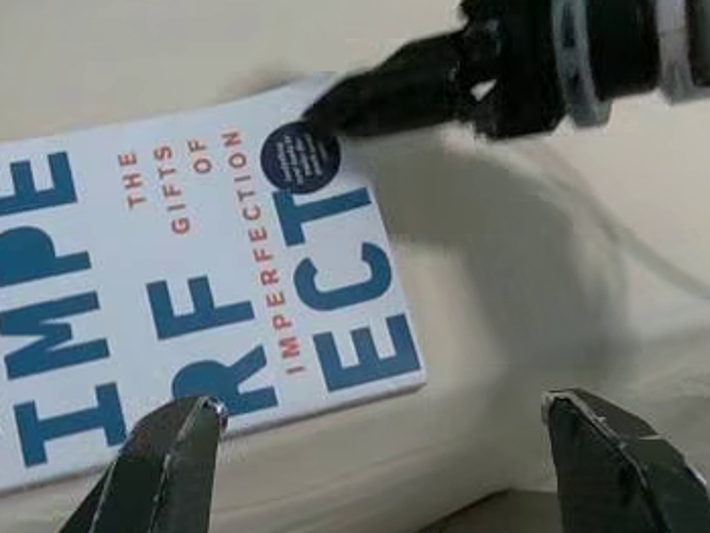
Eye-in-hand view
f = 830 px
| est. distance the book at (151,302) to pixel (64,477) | 0.074 m |
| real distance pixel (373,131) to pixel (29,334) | 0.164 m |
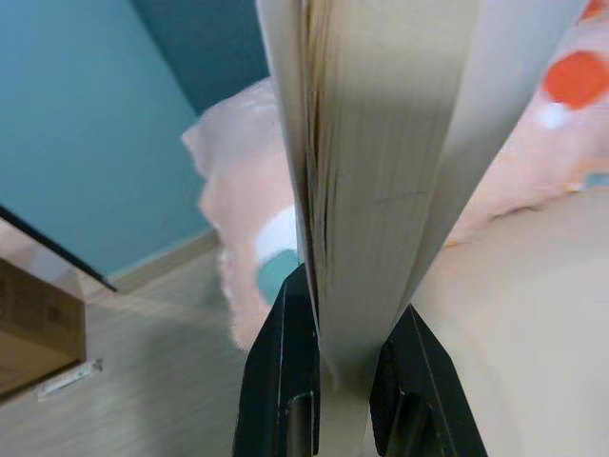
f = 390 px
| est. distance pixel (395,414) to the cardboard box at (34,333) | 0.999 m |
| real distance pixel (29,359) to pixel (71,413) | 0.152 m |
